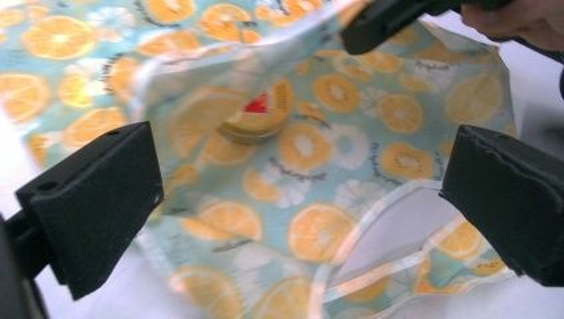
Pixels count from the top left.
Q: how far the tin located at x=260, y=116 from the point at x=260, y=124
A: ~7mm
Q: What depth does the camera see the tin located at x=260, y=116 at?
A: ~225mm
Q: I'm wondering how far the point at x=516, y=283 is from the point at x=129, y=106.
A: ~297mm
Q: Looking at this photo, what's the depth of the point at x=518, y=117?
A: ~316mm
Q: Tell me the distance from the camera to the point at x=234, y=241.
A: ~171mm
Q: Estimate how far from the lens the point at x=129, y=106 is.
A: ~139mm
